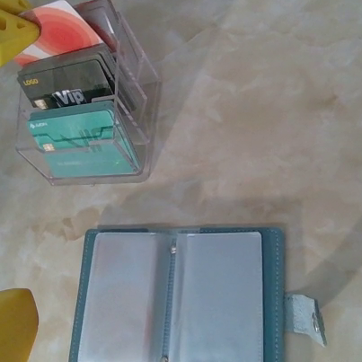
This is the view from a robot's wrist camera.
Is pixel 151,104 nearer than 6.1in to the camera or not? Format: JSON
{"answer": false}
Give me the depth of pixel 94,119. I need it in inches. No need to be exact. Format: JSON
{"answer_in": 11}
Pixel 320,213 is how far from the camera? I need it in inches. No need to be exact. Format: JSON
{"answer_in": 9}
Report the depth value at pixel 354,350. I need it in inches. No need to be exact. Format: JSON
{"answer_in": 8}
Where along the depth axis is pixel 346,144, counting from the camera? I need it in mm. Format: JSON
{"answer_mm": 224}
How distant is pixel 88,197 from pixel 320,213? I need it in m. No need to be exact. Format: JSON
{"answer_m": 0.19}
